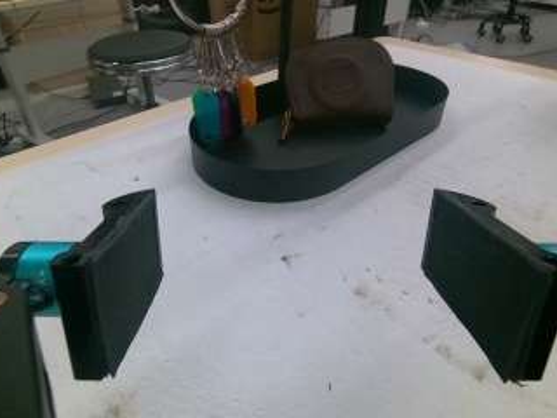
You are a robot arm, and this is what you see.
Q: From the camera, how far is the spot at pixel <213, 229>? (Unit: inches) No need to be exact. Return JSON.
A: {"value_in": 11}
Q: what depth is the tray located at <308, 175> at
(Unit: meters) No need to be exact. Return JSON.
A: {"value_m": 0.28}
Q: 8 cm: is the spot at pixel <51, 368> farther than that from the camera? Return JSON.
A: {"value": true}
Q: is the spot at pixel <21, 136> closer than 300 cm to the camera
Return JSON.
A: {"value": true}
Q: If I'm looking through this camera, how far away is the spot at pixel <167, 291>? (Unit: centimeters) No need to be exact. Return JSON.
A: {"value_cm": 22}
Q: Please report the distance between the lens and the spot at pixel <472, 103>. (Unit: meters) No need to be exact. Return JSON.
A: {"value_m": 0.45}
